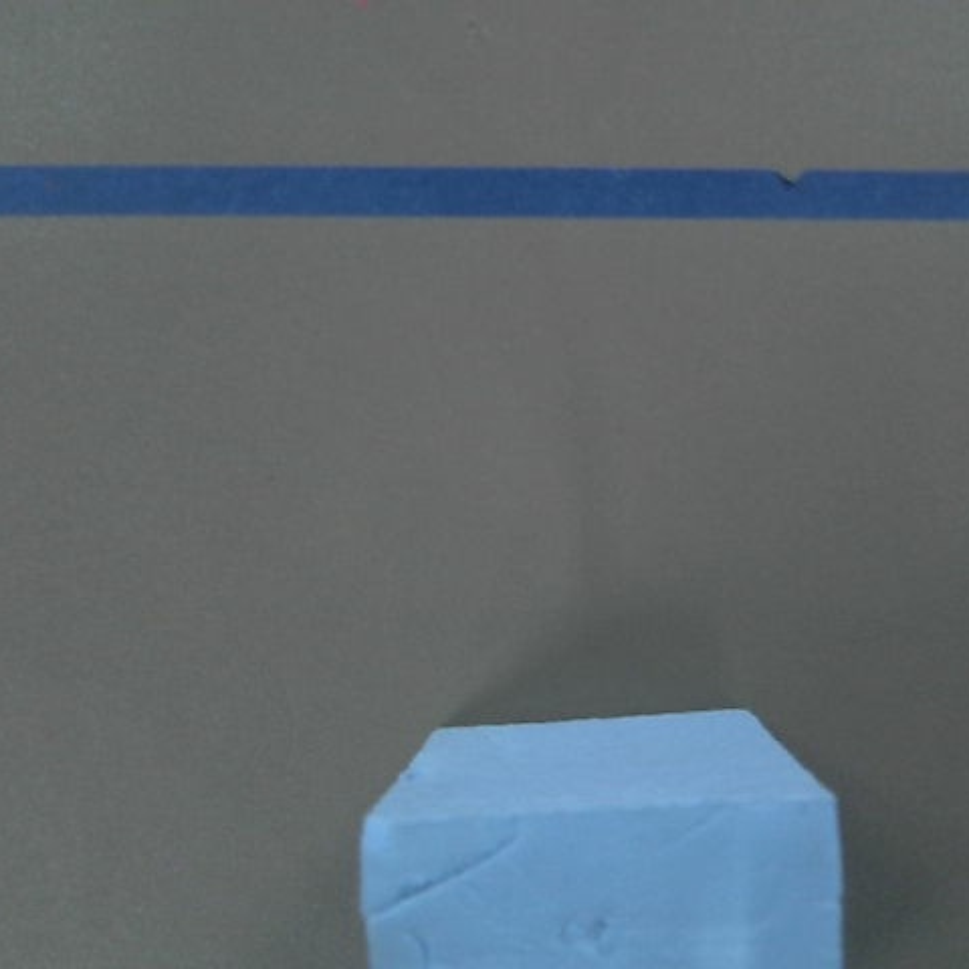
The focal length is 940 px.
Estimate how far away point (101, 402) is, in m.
0.180
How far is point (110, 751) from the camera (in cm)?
17.7
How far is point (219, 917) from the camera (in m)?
0.175
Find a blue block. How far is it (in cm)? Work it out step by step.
Location: (626, 842)
Endpoints: (362, 839), (838, 839)
Span in the image = 838 - 362 = 476 px
Actual span: about 6.0 cm
Depth = focal length * actual span / span in the image = 940 * 6.0 / 476 = 11.8 cm
